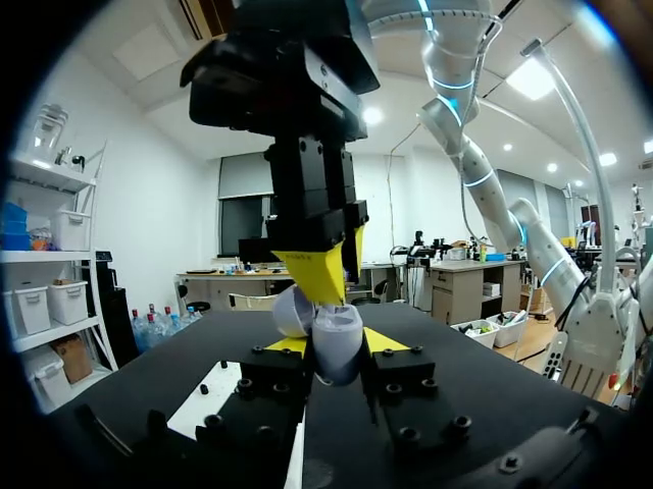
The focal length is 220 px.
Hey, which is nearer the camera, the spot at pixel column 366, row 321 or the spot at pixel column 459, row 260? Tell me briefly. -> the spot at pixel column 366, row 321
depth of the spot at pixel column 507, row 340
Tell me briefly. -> Roughly 3.9 ft.
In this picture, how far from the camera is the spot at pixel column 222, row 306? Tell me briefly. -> Around 8.8 ft.
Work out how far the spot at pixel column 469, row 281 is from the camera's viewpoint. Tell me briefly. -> Roughly 5.2 ft from the viewpoint.
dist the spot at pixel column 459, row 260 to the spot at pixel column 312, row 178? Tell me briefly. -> They're about 8.8 ft apart.
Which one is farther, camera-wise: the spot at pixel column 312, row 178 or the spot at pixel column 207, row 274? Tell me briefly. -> Farther: the spot at pixel column 207, row 274
